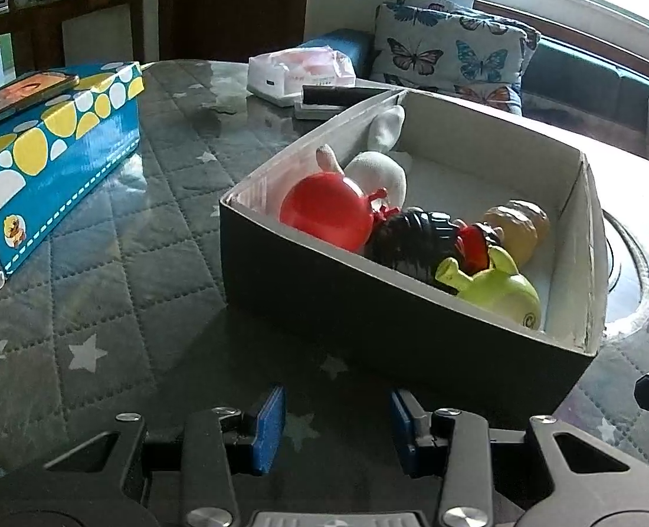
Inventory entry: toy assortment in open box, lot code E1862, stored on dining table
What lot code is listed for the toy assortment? E1862
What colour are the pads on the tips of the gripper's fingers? Blue
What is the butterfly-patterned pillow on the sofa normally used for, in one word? Cushioning
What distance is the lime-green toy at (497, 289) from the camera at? 206 mm from the camera.
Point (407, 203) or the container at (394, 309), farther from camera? Point (407, 203) is further away.
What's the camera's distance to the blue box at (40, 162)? I'd estimate 254 mm.
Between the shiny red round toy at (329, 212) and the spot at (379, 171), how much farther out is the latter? 82 mm more distance.
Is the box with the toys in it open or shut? Open
